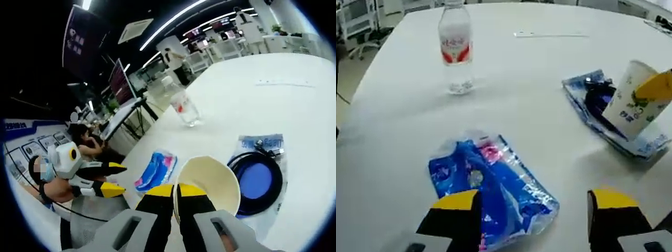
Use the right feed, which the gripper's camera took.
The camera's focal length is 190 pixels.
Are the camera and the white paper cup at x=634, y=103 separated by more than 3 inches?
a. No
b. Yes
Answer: b.
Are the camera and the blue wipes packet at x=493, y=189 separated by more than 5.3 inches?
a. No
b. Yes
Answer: b.
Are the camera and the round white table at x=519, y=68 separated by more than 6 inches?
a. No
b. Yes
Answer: b.
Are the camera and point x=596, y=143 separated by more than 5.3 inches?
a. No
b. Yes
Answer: b.
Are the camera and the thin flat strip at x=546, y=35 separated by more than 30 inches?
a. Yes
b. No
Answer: b.
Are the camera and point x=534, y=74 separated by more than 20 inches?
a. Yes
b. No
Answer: b.
